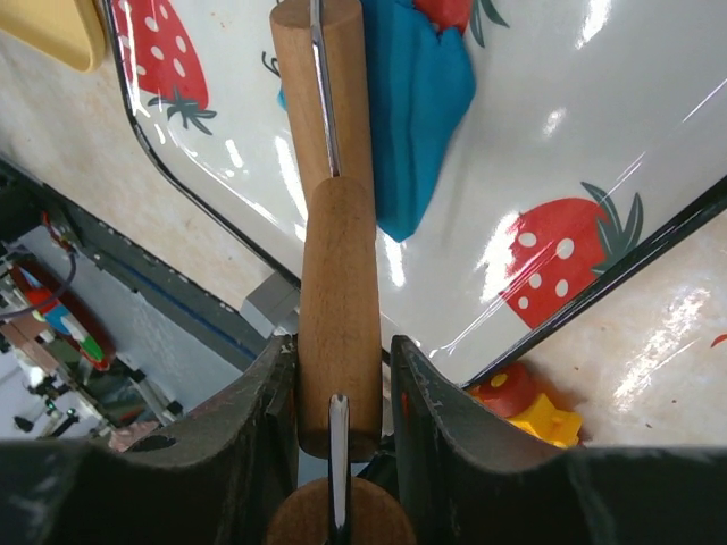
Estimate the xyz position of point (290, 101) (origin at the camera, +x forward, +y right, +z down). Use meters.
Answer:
(0.168, -0.025, -0.059)

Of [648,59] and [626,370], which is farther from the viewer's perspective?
[626,370]

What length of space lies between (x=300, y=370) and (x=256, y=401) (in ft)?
0.124

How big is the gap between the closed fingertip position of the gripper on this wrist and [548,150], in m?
0.093

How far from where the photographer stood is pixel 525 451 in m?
0.066

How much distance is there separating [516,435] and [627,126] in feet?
0.367

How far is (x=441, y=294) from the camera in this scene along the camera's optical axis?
0.248 metres

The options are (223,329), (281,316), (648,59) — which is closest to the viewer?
(648,59)

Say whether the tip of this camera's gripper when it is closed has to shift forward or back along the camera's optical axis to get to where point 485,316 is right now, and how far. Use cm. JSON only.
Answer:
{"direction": "forward", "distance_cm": 8.7}

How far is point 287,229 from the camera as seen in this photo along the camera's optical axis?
30.2 centimetres

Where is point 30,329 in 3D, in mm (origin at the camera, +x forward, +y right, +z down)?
(1155, -795, 137)

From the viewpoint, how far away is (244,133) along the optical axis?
0.873 ft

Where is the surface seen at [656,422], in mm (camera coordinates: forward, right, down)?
(217, 130, 67)

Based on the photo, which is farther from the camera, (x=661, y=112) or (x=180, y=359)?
(x=180, y=359)

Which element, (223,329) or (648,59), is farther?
(223,329)

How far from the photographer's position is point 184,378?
78.7cm

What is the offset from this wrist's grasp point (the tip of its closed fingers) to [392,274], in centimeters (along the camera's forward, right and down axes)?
(11.5, 2.0, -2.1)

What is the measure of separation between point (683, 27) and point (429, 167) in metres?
0.095

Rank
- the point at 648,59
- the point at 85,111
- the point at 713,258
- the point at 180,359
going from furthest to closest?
the point at 180,359, the point at 85,111, the point at 713,258, the point at 648,59

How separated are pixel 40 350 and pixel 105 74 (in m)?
2.935

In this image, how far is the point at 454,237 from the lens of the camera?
218 mm

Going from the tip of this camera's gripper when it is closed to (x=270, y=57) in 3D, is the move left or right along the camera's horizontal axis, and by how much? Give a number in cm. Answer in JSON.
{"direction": "left", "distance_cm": 3.7}

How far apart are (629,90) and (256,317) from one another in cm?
27.2

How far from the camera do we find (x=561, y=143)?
16.1 cm

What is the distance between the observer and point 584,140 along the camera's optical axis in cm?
15.6

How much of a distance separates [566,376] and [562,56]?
5.90 inches

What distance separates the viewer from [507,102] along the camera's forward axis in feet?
0.537
